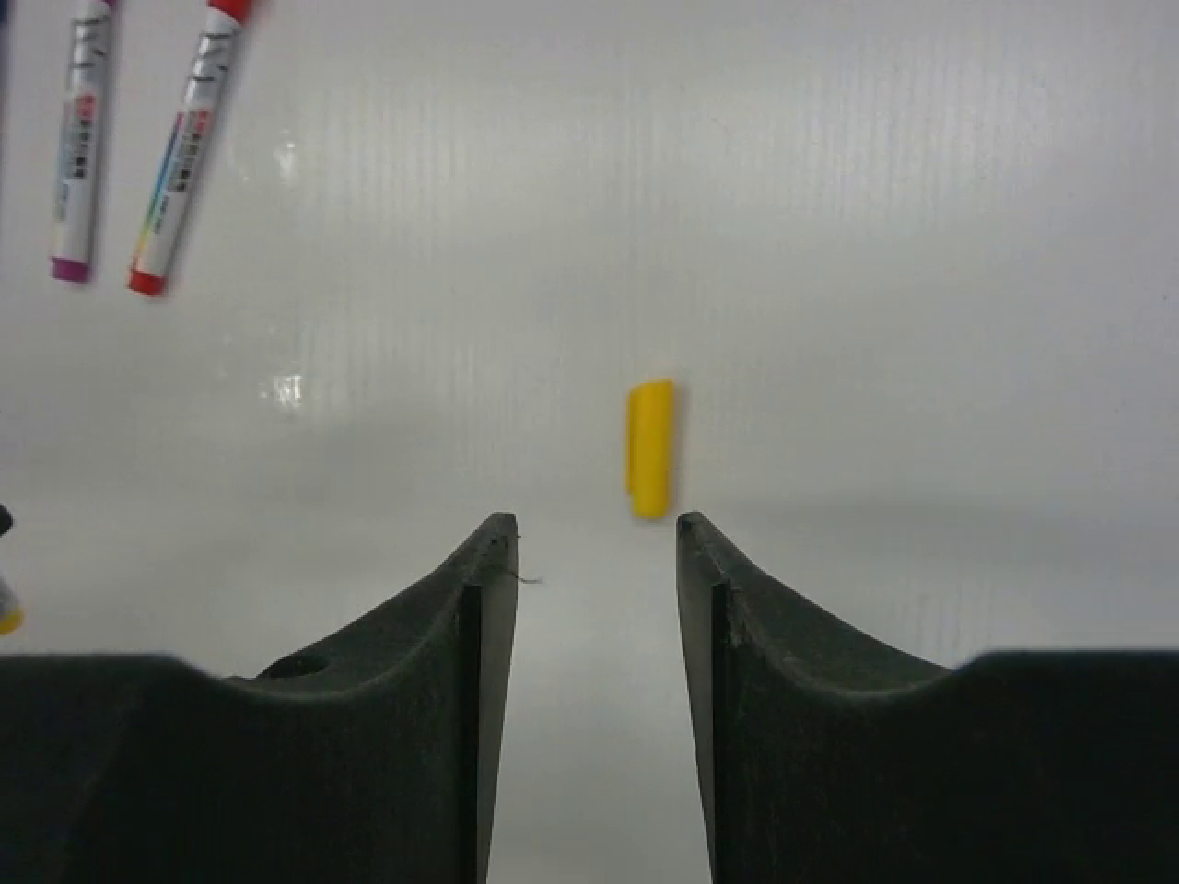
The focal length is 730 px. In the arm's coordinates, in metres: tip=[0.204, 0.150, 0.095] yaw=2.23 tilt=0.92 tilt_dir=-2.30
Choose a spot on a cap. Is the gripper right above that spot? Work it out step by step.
Cap: at (649, 448)
Where the gripper would land: (654, 505)
Gap right in the picture ≈ -0.001 m
Gap up in the picture ≈ 0.017 m
Picture right, in the arm's axes = (cos(yaw), sin(yaw)) = (cos(2.23), sin(2.23)) = (-0.612, 0.790)
Picture up, in the arm's axes = (-sin(yaw), cos(yaw)) = (-0.790, -0.612)
Move = gap right × picture right + gap up × picture up = -0.001 × (-0.612, 0.790) + 0.017 × (-0.790, -0.612) = (-0.013, -0.011) m
Goal = tip + move = (0.204, 0.150) + (-0.013, -0.011) = (0.191, 0.139) m
Length of the move = √((-0.013)² + (-0.011)²) = 0.017 m
Lined up (within 0.02 m)? 0.017 < 0.02, so yes
